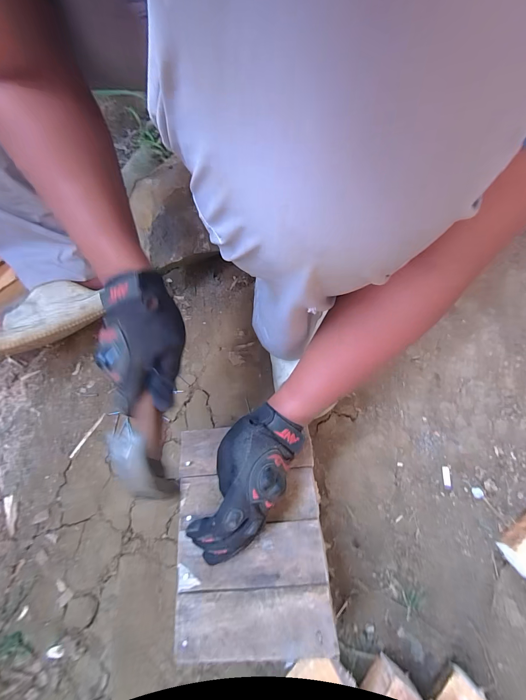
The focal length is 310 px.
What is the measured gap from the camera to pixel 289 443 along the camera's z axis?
0.353 meters

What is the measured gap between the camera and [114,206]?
12.83 inches

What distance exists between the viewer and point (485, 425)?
0.476 metres

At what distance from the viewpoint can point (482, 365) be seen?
19.83 inches

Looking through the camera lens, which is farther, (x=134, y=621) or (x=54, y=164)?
(x=134, y=621)

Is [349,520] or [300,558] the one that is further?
[349,520]

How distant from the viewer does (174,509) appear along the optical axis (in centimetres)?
45.1

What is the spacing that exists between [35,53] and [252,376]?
1.461 feet

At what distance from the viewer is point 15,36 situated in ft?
0.831

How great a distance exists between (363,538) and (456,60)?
49.6 centimetres

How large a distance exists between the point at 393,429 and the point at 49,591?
0.547m

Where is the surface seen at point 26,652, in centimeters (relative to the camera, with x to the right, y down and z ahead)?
(-30.3, 38.7, 39.0)

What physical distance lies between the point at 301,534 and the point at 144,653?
0.262 meters

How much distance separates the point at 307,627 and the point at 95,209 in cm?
48.5

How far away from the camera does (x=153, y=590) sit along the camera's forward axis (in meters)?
0.414

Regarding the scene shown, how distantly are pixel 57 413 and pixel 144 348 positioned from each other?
0.343 metres

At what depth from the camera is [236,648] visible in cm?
31.9

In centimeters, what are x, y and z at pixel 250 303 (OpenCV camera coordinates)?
(-2.5, -9.2, 60.7)

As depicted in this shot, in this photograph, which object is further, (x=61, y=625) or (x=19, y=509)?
(x=19, y=509)

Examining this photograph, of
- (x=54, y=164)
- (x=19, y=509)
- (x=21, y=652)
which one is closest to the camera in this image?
(x=54, y=164)

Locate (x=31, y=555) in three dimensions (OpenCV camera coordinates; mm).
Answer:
(-333, 297, 439)

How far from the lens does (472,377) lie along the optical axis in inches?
19.63

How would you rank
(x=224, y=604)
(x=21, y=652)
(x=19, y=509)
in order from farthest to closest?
(x=19, y=509)
(x=21, y=652)
(x=224, y=604)
